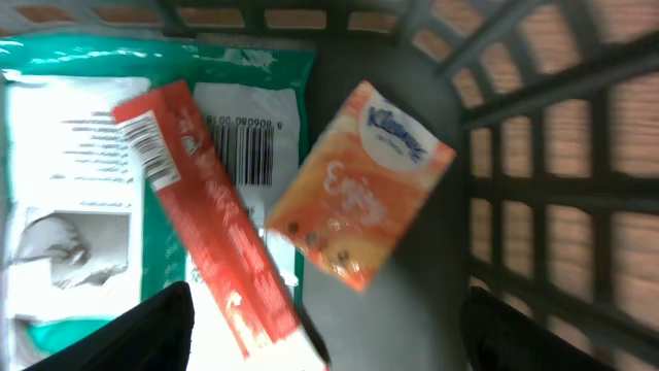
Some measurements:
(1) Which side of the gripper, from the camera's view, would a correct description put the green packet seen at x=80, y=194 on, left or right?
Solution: left
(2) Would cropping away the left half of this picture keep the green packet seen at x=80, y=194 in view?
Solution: no
